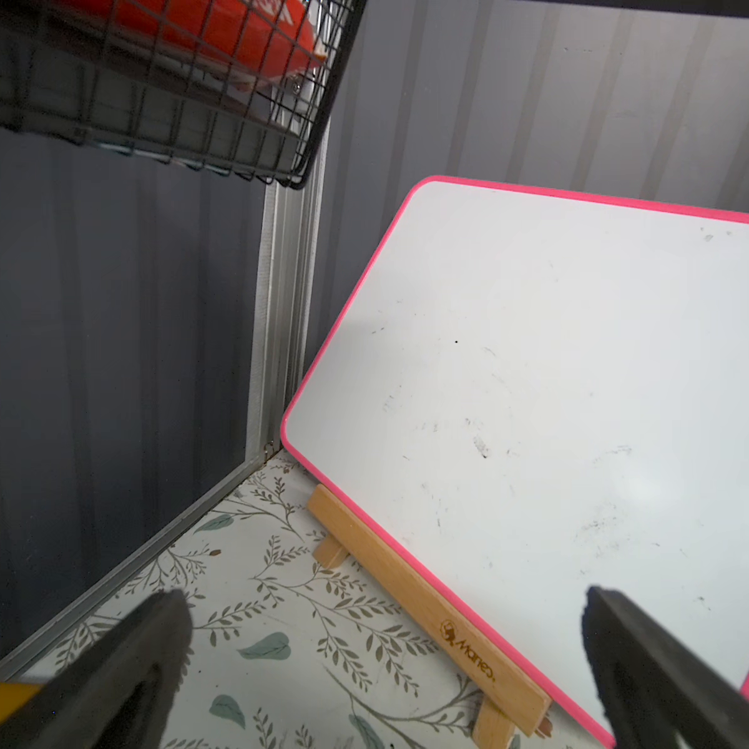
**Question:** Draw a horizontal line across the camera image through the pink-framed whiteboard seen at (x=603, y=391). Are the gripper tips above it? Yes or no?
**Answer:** no

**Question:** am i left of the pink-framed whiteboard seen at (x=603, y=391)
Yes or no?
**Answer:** yes

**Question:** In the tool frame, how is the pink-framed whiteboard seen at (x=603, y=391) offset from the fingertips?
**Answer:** 5.4 in to the right / 1.4 in down / 6.4 in forward

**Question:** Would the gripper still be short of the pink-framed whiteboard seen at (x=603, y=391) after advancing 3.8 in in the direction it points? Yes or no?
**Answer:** yes

